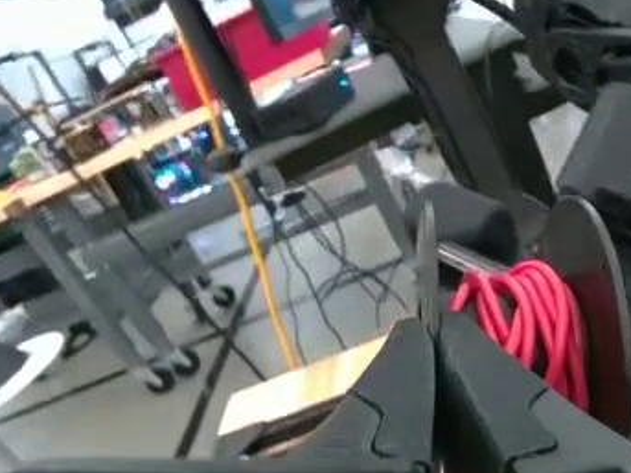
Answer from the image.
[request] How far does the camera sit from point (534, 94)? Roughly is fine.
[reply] 0.9 m
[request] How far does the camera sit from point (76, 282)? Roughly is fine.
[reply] 2.5 m
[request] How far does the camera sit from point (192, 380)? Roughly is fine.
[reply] 2.6 m
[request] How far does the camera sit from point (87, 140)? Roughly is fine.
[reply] 2.3 m
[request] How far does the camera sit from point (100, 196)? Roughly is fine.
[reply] 2.5 m
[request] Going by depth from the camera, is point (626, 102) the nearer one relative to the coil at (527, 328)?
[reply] no
